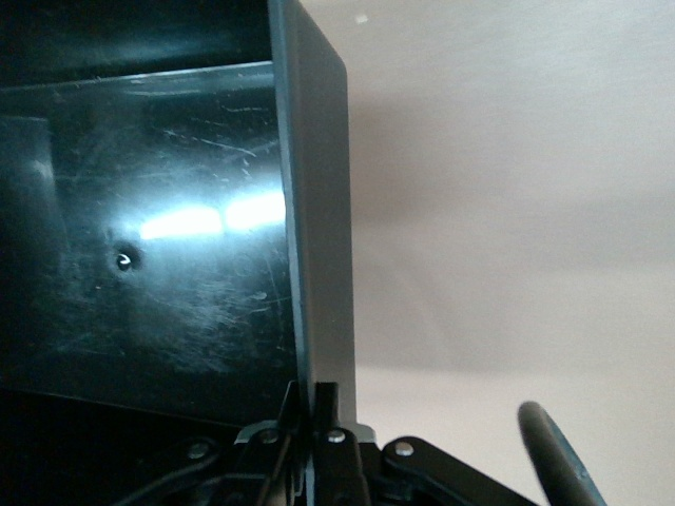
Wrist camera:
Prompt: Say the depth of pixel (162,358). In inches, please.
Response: 11 in

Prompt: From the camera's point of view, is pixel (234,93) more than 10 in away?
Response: no

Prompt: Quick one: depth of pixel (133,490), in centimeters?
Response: 9 cm

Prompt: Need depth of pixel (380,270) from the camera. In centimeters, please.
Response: 30 cm

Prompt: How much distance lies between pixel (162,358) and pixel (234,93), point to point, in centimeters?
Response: 18 cm

